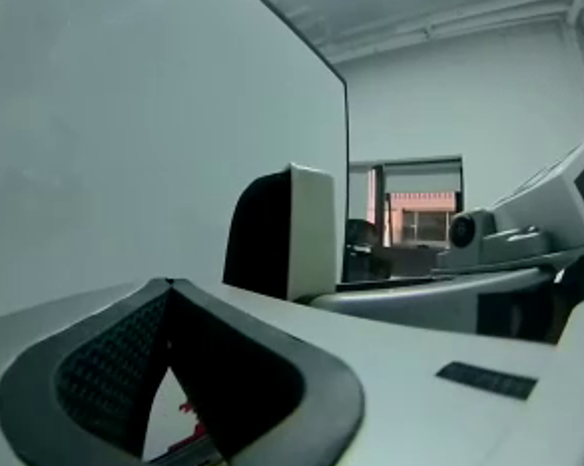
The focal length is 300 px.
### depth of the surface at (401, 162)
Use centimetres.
I'd say 288.9 centimetres.

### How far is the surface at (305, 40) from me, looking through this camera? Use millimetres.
The depth is 734 millimetres.

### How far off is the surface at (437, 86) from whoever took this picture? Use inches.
Somewhere near 102.6 inches.

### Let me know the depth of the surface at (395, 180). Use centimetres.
It's about 303.8 centimetres away.

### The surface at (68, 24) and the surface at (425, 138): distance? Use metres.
Looks like 2.987 metres.

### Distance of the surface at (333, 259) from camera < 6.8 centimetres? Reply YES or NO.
NO

